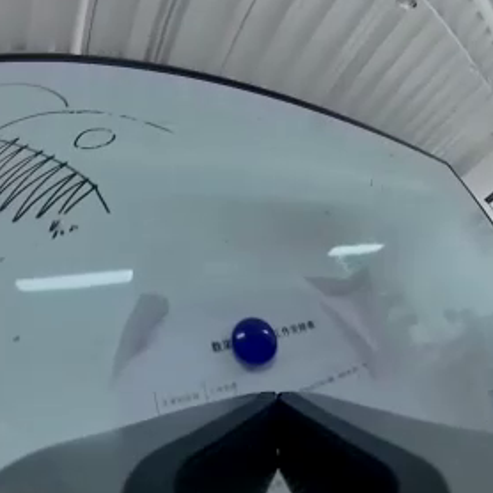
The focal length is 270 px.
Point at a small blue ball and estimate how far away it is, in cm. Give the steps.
Pixel: (254, 339)
Edge pixels: (255, 318), (255, 366)
Apparent size = 366 - 318 = 48 px
Real size ≈ 2.8 cm
Depth = focal length · real size / apparent size = 270 · 2.8 / 48 = 15.8 cm
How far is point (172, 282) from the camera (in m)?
0.156
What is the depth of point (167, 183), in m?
0.197
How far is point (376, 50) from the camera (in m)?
1.449
